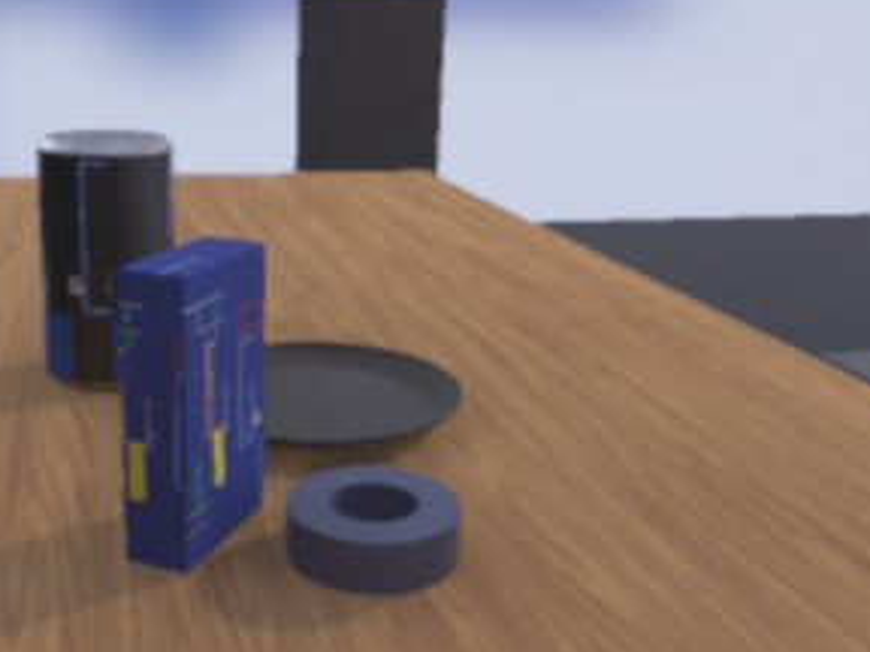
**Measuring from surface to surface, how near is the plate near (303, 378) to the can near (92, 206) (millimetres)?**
about 12 millimetres

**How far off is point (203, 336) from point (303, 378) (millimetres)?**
about 205 millimetres

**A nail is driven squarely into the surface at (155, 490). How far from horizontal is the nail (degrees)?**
about 0 degrees

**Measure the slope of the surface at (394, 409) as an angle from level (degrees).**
about 0 degrees

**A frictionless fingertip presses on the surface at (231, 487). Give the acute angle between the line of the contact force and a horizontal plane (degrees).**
about 0 degrees

